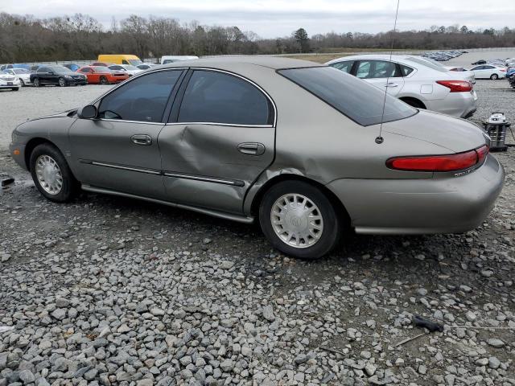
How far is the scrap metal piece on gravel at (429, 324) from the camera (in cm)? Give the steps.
Edges: (412, 318), (443, 330)
Real span: about 20.4 cm
Apparent span = sqrt((443 - 412)^2 + (330 - 318)^2) = 33 px
Focal length: about 450 px
Distance = focal length * real span / apparent span = 450 * 20.4 / 33 = 278.2 cm
